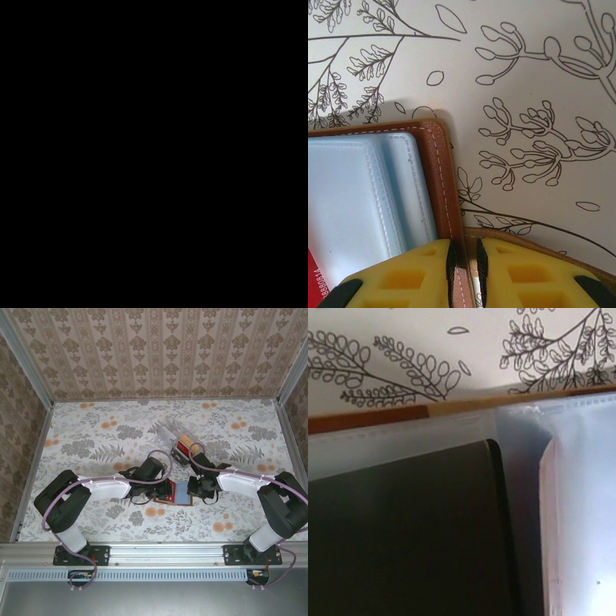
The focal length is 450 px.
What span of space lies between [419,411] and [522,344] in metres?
0.03

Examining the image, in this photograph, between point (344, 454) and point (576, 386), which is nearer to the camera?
point (344, 454)

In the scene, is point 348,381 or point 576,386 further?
point 576,386

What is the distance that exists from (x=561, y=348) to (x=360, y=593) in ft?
0.25

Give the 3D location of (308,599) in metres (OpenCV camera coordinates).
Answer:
(-0.029, 0.026, 0.088)

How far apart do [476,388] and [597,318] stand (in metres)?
0.04

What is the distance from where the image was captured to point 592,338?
4.70 inches

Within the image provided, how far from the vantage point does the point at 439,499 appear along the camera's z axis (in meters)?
0.10

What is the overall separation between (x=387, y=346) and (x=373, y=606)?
0.05 m

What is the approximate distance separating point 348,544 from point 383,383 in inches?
1.31

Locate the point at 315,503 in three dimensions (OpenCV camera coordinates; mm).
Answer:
(-27, 8, 90)

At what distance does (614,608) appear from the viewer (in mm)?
110

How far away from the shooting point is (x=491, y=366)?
10.7 centimetres

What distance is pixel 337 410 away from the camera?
3.69 inches

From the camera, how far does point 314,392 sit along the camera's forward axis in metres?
0.09

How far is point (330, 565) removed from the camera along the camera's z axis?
0.294ft

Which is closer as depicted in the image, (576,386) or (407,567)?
(407,567)

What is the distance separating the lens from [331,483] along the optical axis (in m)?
0.09

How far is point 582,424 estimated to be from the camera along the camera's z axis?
0.11m

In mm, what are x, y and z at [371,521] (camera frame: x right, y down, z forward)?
(-18, 12, 93)
